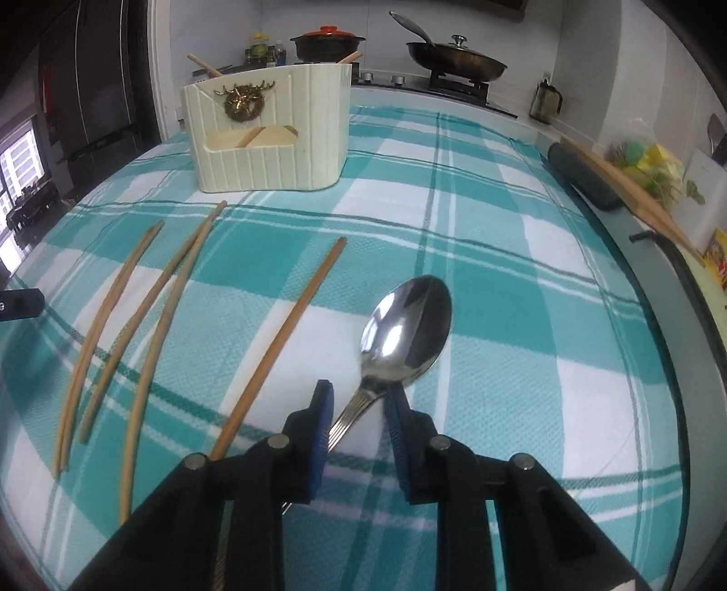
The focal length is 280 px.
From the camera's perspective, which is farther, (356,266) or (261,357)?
(356,266)

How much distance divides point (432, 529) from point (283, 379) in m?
0.097

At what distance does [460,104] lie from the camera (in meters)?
0.462

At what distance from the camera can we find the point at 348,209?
22.2 centimetres

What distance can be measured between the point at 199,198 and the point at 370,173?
0.601 ft

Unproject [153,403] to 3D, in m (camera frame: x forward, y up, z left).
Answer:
(0.111, -0.046, 0.106)

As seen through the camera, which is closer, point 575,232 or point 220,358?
point 220,358

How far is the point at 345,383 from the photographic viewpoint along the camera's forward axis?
0.128m

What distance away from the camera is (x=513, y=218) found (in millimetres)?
237

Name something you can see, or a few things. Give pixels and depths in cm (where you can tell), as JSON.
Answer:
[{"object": "dark roll", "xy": [581, 177]}, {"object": "lidded pan", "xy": [454, 59]}, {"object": "red-lidded pot", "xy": [327, 41]}, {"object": "steel spoon", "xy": [404, 331], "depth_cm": 12.7}, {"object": "wooden board", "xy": [636, 191]}]

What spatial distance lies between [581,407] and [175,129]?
104.9cm

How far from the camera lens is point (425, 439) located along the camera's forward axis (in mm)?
81

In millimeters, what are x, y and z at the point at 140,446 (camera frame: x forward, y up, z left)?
(95, -65, 108)

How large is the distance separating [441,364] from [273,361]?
84mm

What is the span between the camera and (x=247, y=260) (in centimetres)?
17.8

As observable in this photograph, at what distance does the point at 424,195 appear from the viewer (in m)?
0.247

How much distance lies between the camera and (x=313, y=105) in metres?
0.177

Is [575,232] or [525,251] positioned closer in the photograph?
[525,251]
